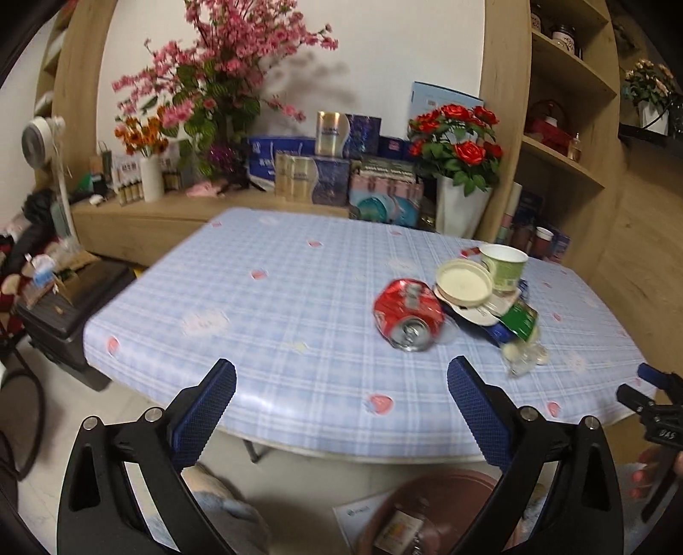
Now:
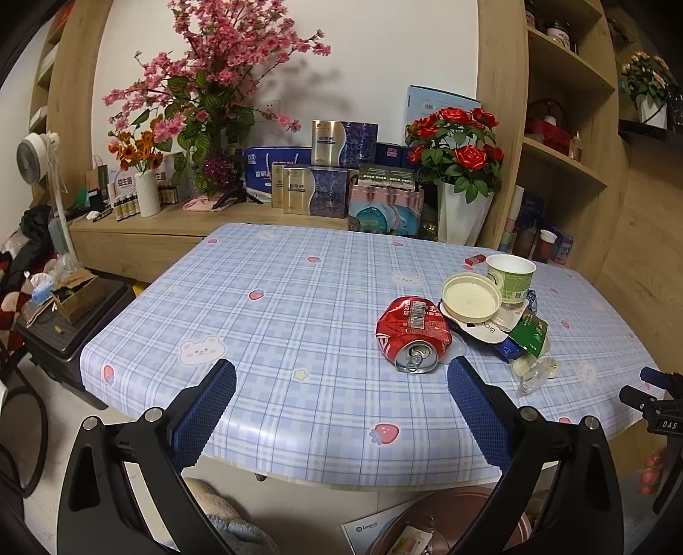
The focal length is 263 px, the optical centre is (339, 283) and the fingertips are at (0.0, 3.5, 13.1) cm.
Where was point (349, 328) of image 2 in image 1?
[347, 307]
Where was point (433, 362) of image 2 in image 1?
[426, 340]
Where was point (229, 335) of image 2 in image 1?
[233, 310]
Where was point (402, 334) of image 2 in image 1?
[397, 313]
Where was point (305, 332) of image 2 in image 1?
[306, 309]
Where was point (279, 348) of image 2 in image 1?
[280, 323]
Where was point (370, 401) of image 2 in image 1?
[366, 373]
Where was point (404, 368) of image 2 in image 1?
[399, 345]
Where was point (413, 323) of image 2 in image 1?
[409, 304]
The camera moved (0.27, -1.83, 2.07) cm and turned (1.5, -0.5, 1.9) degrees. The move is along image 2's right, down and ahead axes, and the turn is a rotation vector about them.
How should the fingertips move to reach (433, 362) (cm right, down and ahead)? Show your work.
Same point in image 1: (426, 340)
Lens distortion: too large to triangulate
Estimated depth ≈ 28.8 cm
Right of the camera ≈ 11.1 cm
Down from the camera ≈ 9.3 cm
From the fingertips = (right, down, depth) - fingertips = (11.1, 9.3, 28.8) - (0.0, 3.5, 13.1) = (11.1, 5.8, 15.7) cm
Would the fingertips close on that exact spot? no
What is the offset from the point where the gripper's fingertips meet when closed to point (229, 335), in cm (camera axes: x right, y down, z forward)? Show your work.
Same point in image 1: (233, 310)
Lens distortion: too large to triangulate
Estimated depth ≈ 33.7 cm
Right of the camera ≈ -15.2 cm
Down from the camera ≈ 7.1 cm
From the fingertips = (right, down, depth) - fingertips = (-15.2, 7.1, 33.7) - (0.0, 3.5, 13.1) = (-15.2, 3.6, 20.6) cm
Would the fingertips close on that exact spot? no
